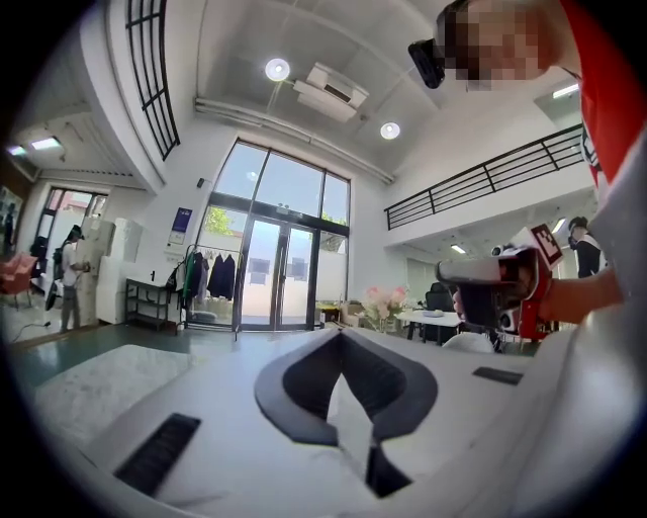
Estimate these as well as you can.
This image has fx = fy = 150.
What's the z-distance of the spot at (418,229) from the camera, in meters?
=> 3.89 m.
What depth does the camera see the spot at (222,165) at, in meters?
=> I'd say 2.91 m.
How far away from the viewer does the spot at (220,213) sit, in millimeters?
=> It's 2929 mm away.
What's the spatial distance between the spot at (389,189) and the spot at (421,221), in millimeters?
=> approx 1946 mm
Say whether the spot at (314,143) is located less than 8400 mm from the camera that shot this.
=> Yep
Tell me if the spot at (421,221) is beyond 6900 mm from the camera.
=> Nope
